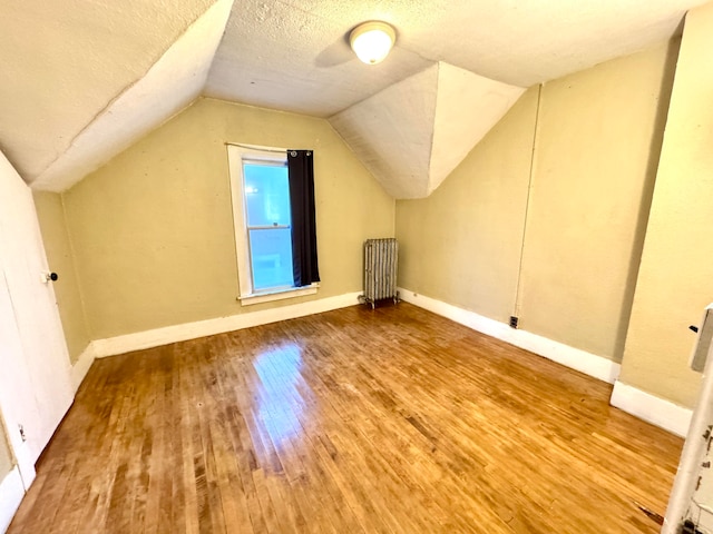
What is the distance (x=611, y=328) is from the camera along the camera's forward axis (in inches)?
86.9

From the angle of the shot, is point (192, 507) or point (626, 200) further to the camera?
point (626, 200)

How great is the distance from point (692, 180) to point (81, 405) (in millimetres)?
3936

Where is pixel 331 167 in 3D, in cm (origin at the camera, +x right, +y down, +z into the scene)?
(-30, -119, 357)

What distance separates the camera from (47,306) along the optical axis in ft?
6.07

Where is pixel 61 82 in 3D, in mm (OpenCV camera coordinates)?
(-1167, -730, 1188)

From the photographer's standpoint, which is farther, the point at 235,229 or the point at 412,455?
the point at 235,229

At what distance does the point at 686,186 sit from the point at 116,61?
9.27ft

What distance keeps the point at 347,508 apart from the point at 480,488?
0.63 m

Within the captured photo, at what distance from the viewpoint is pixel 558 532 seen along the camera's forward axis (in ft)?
3.96

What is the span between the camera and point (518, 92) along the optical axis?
2588 millimetres

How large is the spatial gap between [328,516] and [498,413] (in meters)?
1.23

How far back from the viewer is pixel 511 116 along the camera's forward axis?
2.69 meters

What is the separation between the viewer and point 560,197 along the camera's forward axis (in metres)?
2.40

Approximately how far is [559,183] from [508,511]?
2270 millimetres

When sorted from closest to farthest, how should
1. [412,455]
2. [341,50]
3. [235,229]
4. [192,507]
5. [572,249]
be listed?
[192,507] → [412,455] → [341,50] → [572,249] → [235,229]

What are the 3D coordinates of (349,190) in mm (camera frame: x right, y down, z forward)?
(-90, -949, 3730)

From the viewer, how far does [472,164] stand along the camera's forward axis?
3051 millimetres

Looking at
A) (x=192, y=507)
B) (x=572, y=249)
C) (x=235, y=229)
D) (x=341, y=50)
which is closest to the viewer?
(x=192, y=507)

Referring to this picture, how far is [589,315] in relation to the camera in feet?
7.59

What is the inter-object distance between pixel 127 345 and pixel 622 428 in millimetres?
3788

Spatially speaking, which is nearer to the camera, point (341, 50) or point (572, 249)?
point (341, 50)

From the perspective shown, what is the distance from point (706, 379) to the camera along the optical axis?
555mm
